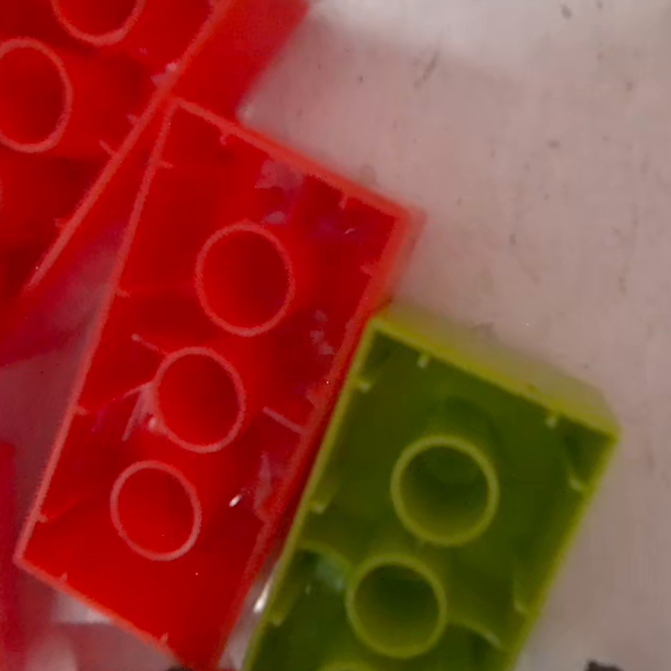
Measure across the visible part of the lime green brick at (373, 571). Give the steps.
Actual span ≈ 3.3 cm
Edges: (290, 533), (524, 640)
Apparent span = sqrt((524 - 290)^2 + (640 - 533)^2) = 257 px
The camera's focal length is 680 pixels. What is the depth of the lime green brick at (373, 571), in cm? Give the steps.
Distance = focal length * actual span / apparent span = 680 * 3.3 / 257 = 8.7 cm
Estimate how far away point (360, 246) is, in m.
0.097
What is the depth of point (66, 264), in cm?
9.4
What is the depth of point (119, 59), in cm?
9.4
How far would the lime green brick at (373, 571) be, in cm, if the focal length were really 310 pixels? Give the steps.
Distance = focal length * actual span / apparent span = 310 * 3.3 / 257 = 4.0 cm
